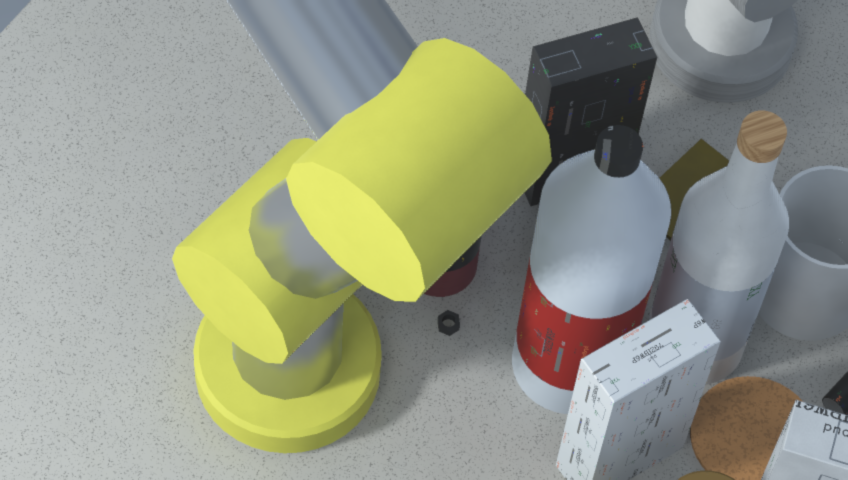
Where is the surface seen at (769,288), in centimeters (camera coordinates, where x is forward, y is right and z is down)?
(172.7, 26.0, 3.7)

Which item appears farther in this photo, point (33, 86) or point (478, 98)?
point (33, 86)

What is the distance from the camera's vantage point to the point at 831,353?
68.95 inches

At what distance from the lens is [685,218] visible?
5.189ft

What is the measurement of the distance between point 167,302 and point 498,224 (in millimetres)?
265

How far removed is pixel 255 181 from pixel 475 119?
28.7 cm

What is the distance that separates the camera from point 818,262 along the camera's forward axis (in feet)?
5.439

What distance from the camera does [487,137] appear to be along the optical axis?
51.14 inches

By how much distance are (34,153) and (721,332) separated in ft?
1.834

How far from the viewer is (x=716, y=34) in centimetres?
182.0

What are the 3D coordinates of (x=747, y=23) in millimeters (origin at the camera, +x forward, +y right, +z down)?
(1803, 255, -170)

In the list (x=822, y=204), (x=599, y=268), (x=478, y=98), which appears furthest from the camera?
(x=822, y=204)

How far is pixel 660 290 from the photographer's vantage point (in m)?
1.675

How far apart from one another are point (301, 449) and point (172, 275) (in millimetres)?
180

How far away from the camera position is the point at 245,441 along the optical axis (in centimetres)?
168.2

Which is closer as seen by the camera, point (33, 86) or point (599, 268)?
point (599, 268)

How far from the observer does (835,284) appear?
5.503 feet
